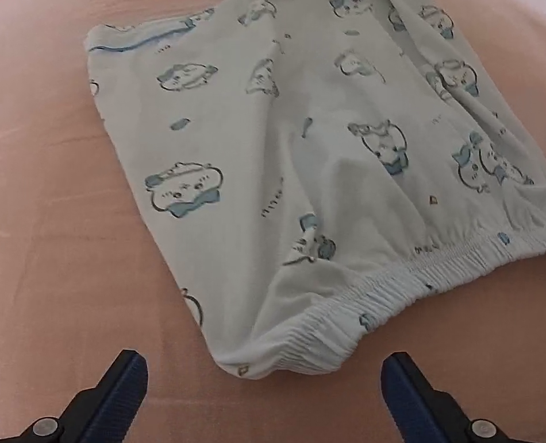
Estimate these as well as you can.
1. Guess how far the point at [120, 133] is from the lens. Give it in inches. A rough figure will do.
Around 7 in
2. When you look at this photo, can you tell me which of the two, the point at [158, 264] or the point at [512, 32], is positioned farther away from the camera that took it?
The point at [512, 32]
3. The point at [400, 358] is how far from the point at [120, 133] in inches? A rough figure will do.
Around 7 in
4. From where the camera is, is the point at [535, 131] the more distant one compared to the point at [415, 439]? Yes or no?
Yes
5. What's the camera depth reading for the point at [400, 358] in inches? A rough figure will do.
Around 4 in
6. At what distance from the camera does the point at [196, 155] appear in inches? A rough figure will do.
Around 7 in
